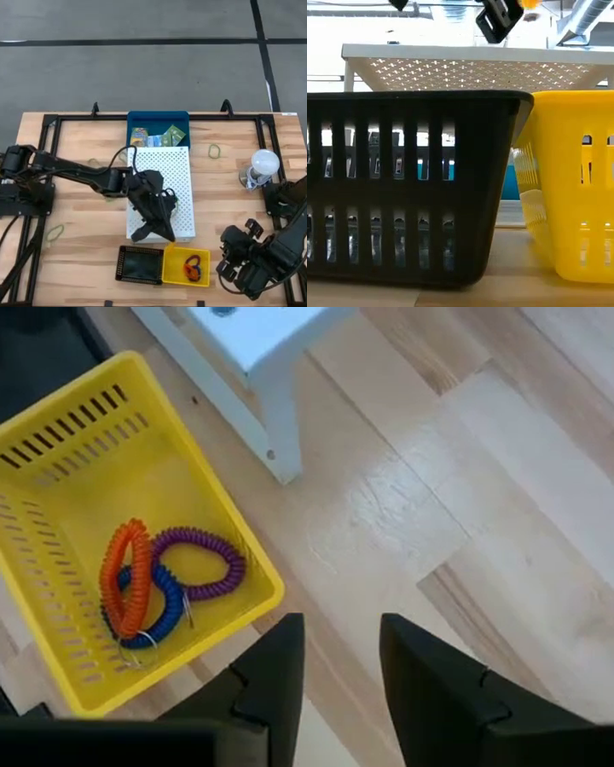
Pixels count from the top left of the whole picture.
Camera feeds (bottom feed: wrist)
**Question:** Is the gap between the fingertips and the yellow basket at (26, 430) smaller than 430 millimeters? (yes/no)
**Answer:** Yes

